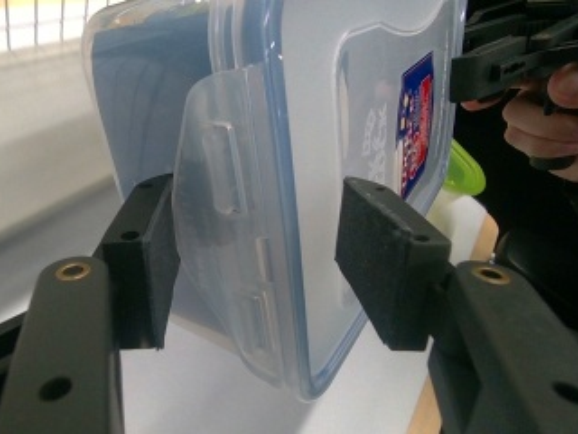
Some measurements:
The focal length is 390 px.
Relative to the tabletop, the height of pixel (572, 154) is 6.3 inches.
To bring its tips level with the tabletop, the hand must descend 5.6 inches.
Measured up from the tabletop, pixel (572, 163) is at 6.1 inches.
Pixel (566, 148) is 6.3 inches above the tabletop.
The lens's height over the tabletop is 8.6 inches.
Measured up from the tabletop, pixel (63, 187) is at 0.0 inches.
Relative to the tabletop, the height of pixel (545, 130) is 6.4 inches.
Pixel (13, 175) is 0.0 inches above the tabletop.
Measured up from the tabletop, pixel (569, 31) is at 8.2 inches.
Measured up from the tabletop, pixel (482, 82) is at 6.8 inches.
